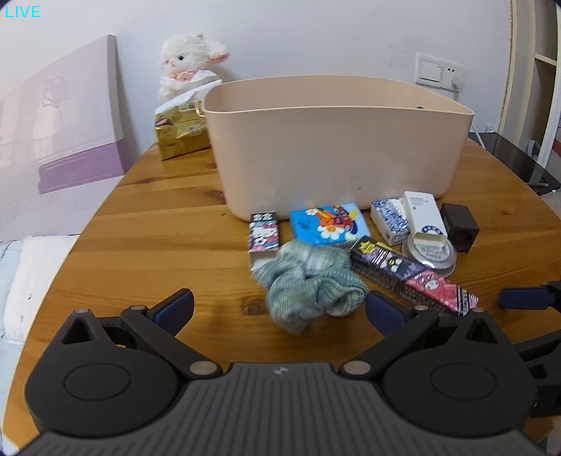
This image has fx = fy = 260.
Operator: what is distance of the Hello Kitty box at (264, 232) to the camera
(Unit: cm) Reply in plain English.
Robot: The camera is 21.8 cm from the Hello Kitty box at (264, 232).
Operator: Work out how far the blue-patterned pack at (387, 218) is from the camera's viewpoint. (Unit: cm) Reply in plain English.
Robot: Somewhere near 23.0 cm.
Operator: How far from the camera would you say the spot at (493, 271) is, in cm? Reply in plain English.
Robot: I'd say 19.4 cm.
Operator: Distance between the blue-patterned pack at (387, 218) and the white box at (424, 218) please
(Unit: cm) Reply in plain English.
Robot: Roughly 3.7 cm.
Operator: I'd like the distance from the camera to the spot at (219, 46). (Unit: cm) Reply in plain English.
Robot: Depth: 43.7 cm.
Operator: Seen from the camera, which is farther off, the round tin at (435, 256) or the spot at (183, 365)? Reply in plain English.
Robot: The round tin at (435, 256), it's more distant.
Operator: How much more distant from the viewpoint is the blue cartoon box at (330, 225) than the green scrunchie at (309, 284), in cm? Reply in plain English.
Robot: Estimated 7.7 cm.
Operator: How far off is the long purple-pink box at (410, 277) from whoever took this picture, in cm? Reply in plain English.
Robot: Close to 17.3 cm.
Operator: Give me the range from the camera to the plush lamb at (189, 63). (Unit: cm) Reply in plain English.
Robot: Approximately 43.2 cm.
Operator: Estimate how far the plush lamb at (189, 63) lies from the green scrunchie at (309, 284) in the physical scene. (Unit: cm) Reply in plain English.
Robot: It's about 50.7 cm.
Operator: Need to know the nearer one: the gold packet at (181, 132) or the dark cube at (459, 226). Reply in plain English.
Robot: The dark cube is closest.
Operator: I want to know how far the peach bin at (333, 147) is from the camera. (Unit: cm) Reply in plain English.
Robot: Depth: 20.3 cm.
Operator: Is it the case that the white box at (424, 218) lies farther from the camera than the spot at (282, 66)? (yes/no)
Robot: no
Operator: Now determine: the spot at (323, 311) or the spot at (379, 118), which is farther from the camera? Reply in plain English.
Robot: The spot at (379, 118) is the more distant one.
